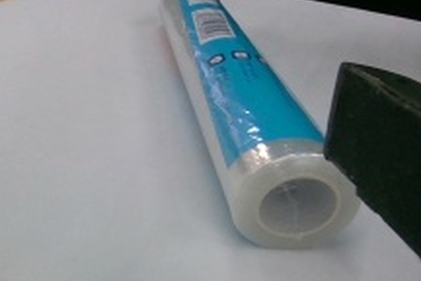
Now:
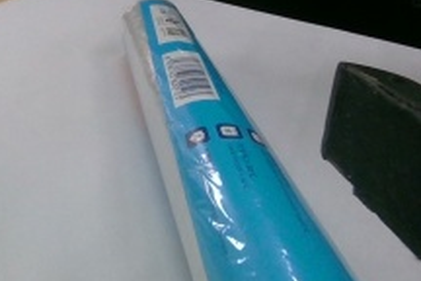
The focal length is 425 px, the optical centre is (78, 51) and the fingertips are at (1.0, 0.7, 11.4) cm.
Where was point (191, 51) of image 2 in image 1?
[216, 9]
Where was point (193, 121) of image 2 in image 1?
[214, 51]
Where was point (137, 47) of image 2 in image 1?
[171, 11]
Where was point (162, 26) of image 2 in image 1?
out of view
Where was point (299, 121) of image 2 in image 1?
[310, 74]
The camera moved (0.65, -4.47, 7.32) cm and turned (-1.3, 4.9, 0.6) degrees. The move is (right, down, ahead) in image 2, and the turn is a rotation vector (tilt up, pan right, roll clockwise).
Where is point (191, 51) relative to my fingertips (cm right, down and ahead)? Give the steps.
In image 1: (216, 9)
Lens distortion: small
With the camera's turn undone = (216, 9) rotated by (1.3, -4.9, -0.6) degrees = (177, -1)
Parallax in y = -1 - 51 = -52 px
Pixels from centre = -1 - 51 = -52 px
Depth = (focal length * move down - pixels from centre * move ahead) / parallax = (425 * (-4.47) - (-52) * 7.32) / (-52) = (-1899.75 - (-380.64)) / (-52) = -1519.11 / (-52) = 29.2 cm
Right of the camera = (x - centre x) * depth / focal length = (191 - 78) * 29.2 / 425 = 7.8 cm
Down from the camera = (y - centre y) * depth / focal length = (51 - 51) * 29.2 / 425 = 0.0 cm
Offset = (right, down, depth) - fingertips = (7.8, 0.0, 29.2) - (1.0, 0.7, 11.4) = (6.8, -0.7, 17.8) cm
Is that point where the fingertips would close? no
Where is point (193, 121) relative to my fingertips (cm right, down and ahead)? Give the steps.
In image 1: (214, 51)
Lens distortion: small
With the camera's turn undone = (214, 51) rotated by (1.3, -4.9, -0.6) degrees = (175, 40)
Parallax in y = 40 - 121 = -81 px
Pixels from centre = 40 - 51 = -11 px
Depth = (focal length * move down - pixels from centre * move ahead) / parallax = (425 * (-4.47) - (-11) * 7.32) / (-81) = (-1899.75 - (-80.52)) / (-81) = -1819.23 / (-81) = 22.5 cm
Right of the camera = (x - centre x) * depth / focal length = (193 - 78) * 22.5 / 425 = 6.1 cm
Down from the camera = (y - centre y) * depth / focal length = (121 - 51) * 22.5 / 425 = 3.7 cm
Offset = (right, down, depth) - fingertips = (6.1, 3.7, 22.5) - (1.0, 0.7, 11.4) = (5.1, 3.0, 11.1) cm
Is that point where the fingertips would close? no
